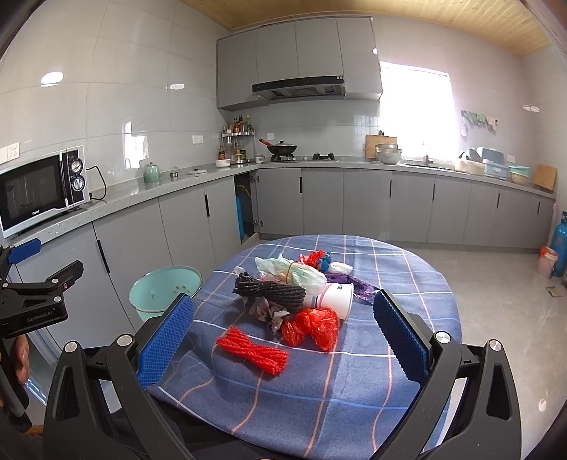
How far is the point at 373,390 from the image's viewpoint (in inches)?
8.58

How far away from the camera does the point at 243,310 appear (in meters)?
0.413

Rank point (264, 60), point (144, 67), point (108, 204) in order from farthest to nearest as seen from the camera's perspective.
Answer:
1. point (264, 60)
2. point (144, 67)
3. point (108, 204)

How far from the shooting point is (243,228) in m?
2.297

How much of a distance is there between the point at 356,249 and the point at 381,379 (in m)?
0.448

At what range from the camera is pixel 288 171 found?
200.0cm

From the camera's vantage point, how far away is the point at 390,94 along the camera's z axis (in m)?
1.925

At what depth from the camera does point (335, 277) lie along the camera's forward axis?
0.444 m

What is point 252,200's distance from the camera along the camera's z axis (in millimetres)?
2202

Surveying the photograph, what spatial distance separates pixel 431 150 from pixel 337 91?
4.079 feet

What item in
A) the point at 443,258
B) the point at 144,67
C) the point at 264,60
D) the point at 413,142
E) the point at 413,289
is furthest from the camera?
the point at 413,142

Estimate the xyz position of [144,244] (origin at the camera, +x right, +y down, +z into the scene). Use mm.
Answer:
(-669, 71, 917)

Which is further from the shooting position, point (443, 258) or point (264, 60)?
point (264, 60)

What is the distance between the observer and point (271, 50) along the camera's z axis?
5.893 feet

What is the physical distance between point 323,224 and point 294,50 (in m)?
1.864

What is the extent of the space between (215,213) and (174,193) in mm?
429

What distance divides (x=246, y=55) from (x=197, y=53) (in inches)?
21.69

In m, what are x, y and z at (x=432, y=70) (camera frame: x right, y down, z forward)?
(1.751, -1.871, 1.616)

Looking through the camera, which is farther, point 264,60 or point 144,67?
point 264,60

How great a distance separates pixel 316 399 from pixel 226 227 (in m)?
1.525

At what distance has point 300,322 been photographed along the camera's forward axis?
32.3 centimetres

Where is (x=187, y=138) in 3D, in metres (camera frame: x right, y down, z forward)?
(-0.916, -0.881, 1.847)

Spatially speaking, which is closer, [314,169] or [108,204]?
[108,204]
